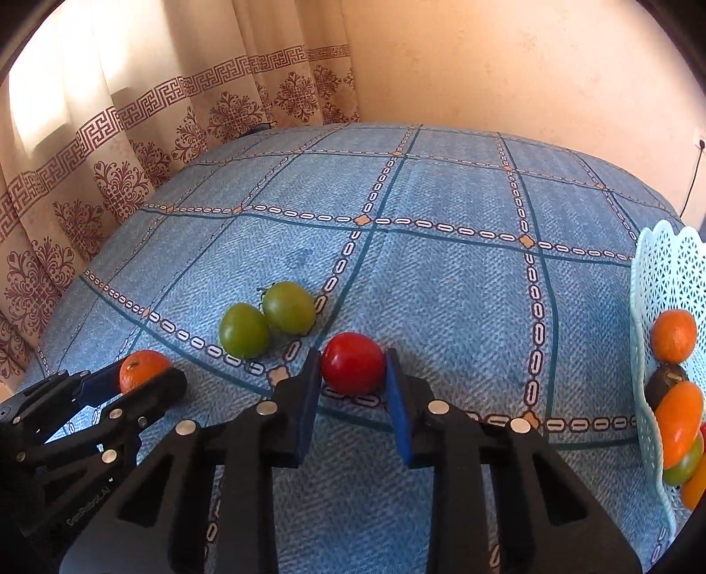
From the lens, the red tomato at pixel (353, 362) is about 11.0 centimeters away.
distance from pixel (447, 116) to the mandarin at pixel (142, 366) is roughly 106.2 centimeters
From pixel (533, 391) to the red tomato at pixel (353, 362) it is 9.1 centimeters.
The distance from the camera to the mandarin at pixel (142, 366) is 11.0 centimeters.
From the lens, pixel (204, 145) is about 42.7 centimeters away.
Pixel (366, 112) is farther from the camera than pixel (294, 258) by 70.8 centimeters.
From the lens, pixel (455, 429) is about 6.7 centimeters away.
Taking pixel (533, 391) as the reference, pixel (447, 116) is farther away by 68.9 centimeters.
